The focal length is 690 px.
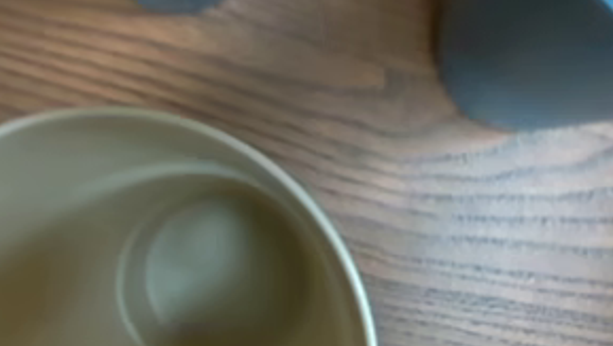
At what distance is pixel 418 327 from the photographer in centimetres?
27.5

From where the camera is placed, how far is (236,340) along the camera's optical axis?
0.856ft

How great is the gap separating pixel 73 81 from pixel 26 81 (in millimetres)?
20

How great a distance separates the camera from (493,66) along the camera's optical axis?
0.193 metres

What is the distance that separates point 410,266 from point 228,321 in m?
0.075

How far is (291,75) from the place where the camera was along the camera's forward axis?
0.282 m

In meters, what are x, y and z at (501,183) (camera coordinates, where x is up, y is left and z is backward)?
(-0.004, -0.079, -0.277)

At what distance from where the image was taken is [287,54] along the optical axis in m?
0.283

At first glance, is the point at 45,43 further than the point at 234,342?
Yes

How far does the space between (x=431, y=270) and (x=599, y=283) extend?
0.067 metres

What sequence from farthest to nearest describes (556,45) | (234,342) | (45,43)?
(45,43), (234,342), (556,45)

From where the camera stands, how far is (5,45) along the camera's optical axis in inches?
11.28

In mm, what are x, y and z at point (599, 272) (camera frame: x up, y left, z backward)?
(-40, -117, -274)

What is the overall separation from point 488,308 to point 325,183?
0.270ft

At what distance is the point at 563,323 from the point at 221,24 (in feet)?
0.602

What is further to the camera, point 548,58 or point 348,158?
point 348,158

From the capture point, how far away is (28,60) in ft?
0.937

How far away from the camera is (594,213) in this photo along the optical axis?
276mm

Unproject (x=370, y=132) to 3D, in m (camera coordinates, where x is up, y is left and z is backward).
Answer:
(0.016, -0.026, -0.280)

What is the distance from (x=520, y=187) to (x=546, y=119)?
0.063 m

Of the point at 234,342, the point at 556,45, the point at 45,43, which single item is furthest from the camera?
the point at 45,43

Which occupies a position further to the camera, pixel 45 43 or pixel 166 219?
pixel 45 43

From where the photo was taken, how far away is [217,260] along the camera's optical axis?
265 millimetres
